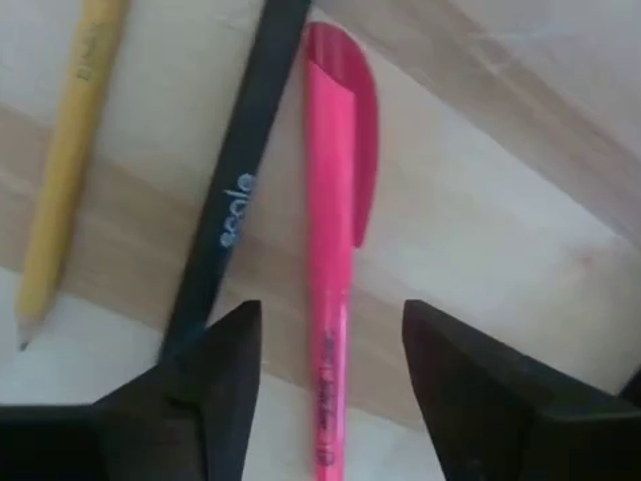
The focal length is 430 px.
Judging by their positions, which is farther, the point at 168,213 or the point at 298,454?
the point at 298,454

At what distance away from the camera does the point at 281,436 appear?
0.136m

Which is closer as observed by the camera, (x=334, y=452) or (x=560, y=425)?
(x=560, y=425)

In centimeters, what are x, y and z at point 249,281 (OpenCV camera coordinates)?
(-1.9, 1.1, 11.6)

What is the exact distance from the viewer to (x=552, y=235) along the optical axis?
0.137 m

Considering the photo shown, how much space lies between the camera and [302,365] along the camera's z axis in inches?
5.08

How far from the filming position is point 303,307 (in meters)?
0.123

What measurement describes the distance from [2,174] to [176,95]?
0.043 meters

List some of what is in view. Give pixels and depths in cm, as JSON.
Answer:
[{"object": "pink pen", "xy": [334, 227], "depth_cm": 10.9}]

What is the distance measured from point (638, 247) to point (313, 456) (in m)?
0.126

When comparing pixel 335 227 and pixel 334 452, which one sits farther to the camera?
pixel 334 452

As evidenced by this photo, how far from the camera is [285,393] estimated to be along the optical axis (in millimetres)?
131

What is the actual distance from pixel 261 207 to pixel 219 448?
60 mm

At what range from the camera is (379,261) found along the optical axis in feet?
0.408

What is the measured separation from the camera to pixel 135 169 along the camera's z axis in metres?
0.100

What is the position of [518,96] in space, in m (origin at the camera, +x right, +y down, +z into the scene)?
(0.053, -0.038, 0.119)

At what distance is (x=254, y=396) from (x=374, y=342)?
0.049 m

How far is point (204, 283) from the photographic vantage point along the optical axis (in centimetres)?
10.9
